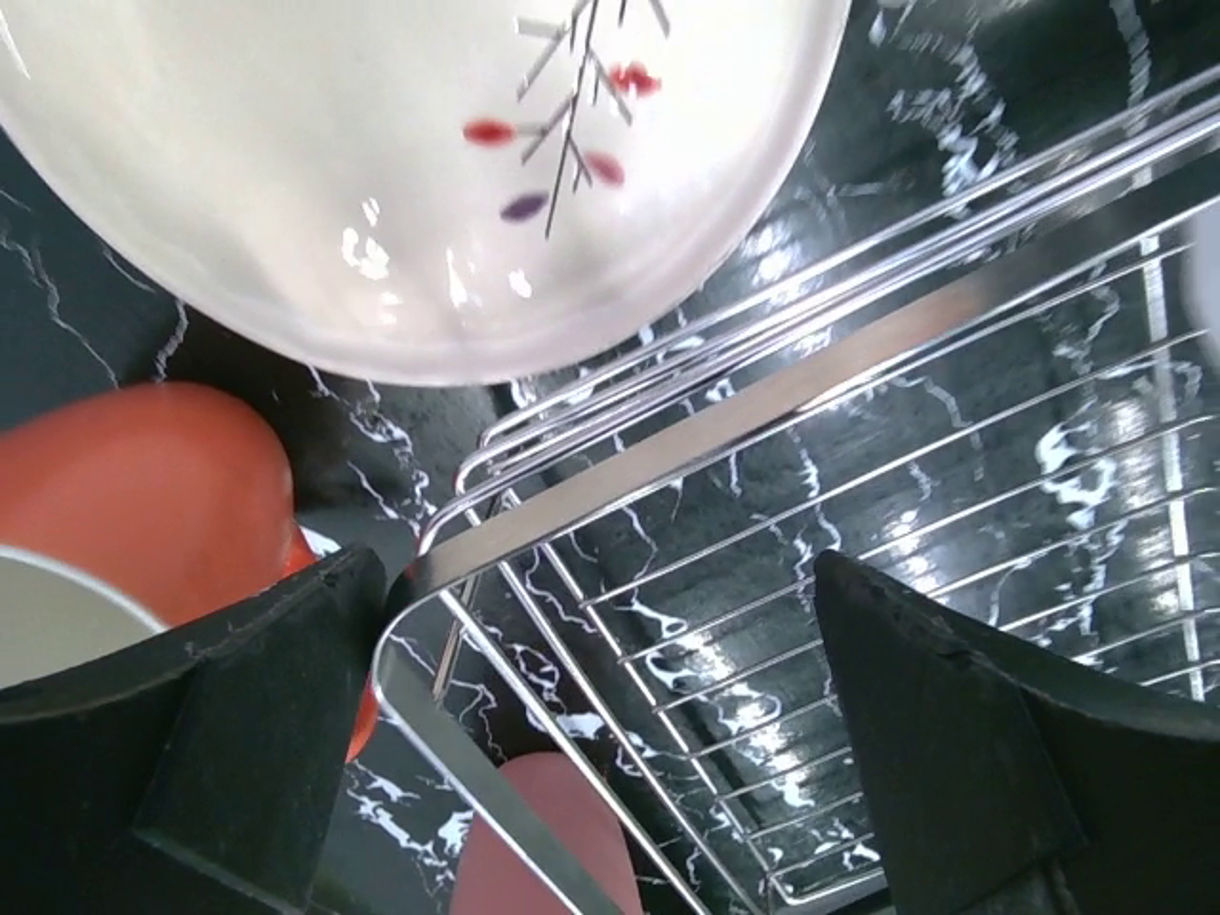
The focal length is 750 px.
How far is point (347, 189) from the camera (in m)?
0.196
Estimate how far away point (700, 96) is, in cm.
19.3
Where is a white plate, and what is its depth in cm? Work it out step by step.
Location: (277, 157)
Edge pixels: (58, 192), (774, 192)
Span in pixels = 774 - 58 = 716 px
True span ≈ 18.2 cm
Depth = focal length · true span / span in pixels = 750 · 18.2 / 716 = 19.1 cm
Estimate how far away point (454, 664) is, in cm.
28.5
